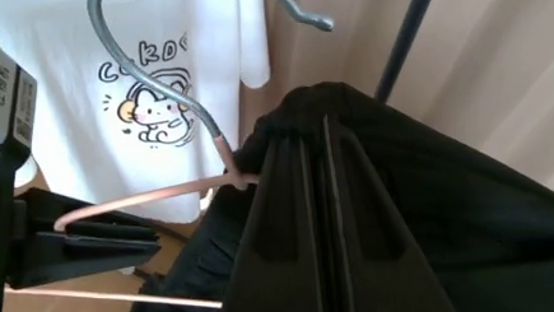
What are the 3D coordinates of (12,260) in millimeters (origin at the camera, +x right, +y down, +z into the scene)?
(-130, 51, 206)

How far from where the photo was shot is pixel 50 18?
1.756 feet

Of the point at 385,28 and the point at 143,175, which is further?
the point at 143,175

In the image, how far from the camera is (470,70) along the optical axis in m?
0.807

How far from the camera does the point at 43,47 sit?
55.4 cm

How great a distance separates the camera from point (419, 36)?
74.0cm

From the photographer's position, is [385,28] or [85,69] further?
[385,28]

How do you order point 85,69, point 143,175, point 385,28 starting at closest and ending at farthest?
1. point 85,69
2. point 385,28
3. point 143,175

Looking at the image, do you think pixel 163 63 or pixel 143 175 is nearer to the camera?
pixel 163 63

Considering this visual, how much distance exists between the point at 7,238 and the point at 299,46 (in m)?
0.710

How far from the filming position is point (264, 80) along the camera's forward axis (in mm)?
872

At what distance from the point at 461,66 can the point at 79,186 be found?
0.745 m

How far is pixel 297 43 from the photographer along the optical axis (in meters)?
0.834

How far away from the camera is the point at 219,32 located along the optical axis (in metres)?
0.764

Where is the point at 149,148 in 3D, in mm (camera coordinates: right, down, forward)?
(-258, -15, 856)

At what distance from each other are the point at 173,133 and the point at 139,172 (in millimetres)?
142

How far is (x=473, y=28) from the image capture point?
75.6cm

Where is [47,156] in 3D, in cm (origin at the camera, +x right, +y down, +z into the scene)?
(-34.7, 0.0, 63.6)

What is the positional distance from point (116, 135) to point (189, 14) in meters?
0.270

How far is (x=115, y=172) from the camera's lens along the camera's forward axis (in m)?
0.877

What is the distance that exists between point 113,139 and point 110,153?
0.130 ft

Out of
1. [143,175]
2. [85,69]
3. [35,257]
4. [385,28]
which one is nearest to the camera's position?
[35,257]

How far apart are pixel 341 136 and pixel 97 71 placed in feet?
2.088
